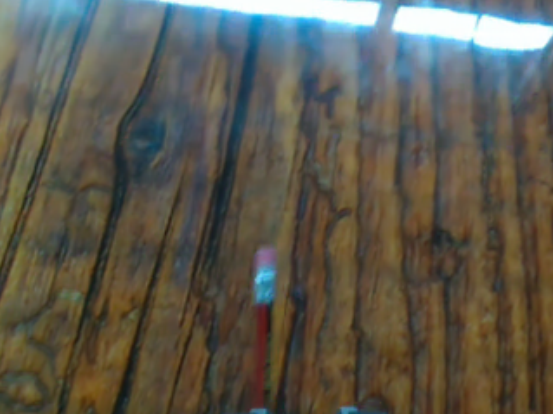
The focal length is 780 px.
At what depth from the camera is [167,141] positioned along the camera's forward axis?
0.426m

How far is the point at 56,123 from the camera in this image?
428mm

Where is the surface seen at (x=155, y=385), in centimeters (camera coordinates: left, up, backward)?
(5.8, -8.6, -38.2)

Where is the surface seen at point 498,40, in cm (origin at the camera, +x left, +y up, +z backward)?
(-13.0, 9.7, -45.3)

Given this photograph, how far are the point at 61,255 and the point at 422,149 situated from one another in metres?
0.199

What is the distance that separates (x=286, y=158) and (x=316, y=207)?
1.25 inches

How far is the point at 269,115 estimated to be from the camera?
433 millimetres

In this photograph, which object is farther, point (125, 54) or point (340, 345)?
point (125, 54)

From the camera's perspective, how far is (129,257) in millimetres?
404

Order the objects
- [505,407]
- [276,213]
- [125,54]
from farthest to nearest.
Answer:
[125,54] → [276,213] → [505,407]

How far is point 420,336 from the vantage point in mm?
393

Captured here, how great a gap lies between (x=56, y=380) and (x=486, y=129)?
261 millimetres

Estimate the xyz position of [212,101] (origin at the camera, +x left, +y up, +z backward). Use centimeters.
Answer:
(3.5, 5.8, -43.5)

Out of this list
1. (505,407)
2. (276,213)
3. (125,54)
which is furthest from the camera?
(125,54)

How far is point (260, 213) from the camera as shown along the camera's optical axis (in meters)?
0.413

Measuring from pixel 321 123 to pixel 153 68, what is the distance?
99 millimetres

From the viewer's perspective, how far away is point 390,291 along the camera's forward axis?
40.0 centimetres

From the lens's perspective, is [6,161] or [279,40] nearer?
[6,161]

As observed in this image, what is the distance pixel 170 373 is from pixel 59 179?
0.118 meters

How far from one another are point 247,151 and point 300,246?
0.200 feet

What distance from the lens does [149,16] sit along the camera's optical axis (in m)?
0.452

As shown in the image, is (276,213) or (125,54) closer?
(276,213)

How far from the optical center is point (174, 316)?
1.292 feet
